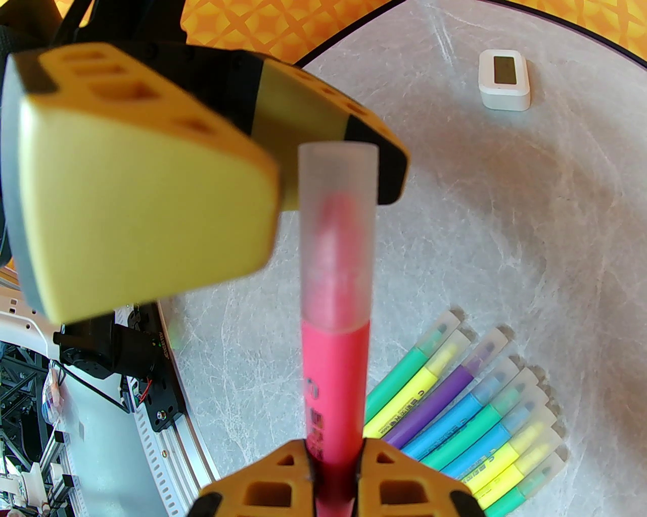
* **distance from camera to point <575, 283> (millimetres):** 200
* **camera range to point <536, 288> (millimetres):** 217
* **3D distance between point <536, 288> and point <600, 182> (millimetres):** 123
